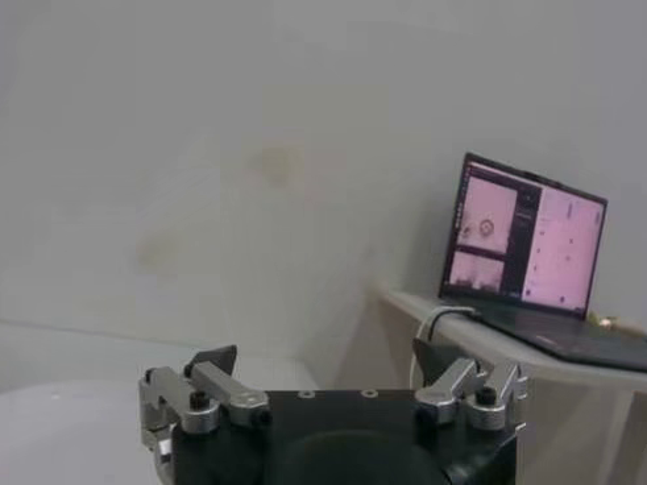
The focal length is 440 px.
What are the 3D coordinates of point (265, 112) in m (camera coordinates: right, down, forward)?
(-0.100, -0.222, 0.744)

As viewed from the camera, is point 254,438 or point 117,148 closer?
point 254,438

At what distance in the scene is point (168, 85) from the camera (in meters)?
0.685

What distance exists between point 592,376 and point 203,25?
2.431 feet

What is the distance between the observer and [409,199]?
861 millimetres

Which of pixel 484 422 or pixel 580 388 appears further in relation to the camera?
pixel 580 388

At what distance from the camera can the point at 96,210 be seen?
66.5 cm

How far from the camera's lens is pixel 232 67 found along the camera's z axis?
71.7 cm

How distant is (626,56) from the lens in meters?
1.017

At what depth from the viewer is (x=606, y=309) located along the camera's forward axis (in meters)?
1.085

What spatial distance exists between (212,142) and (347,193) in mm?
258

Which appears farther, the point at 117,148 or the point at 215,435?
the point at 117,148

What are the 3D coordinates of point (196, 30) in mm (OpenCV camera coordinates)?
(-204, -339, 691)

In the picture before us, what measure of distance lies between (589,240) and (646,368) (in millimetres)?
405

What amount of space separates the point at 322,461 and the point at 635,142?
1.231 metres

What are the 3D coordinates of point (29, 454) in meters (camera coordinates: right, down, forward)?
(-0.252, 0.181, 0.355)

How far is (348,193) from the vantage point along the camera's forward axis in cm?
81.4

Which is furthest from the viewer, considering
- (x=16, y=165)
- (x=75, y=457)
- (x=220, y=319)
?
(x=220, y=319)

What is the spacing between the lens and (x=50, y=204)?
0.641 m

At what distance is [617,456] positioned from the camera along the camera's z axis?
930mm

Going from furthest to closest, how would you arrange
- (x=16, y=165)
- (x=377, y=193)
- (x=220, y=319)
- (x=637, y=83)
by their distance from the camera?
(x=637, y=83) > (x=377, y=193) > (x=220, y=319) > (x=16, y=165)

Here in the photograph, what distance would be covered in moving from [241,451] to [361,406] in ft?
0.154

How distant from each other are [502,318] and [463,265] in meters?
0.138
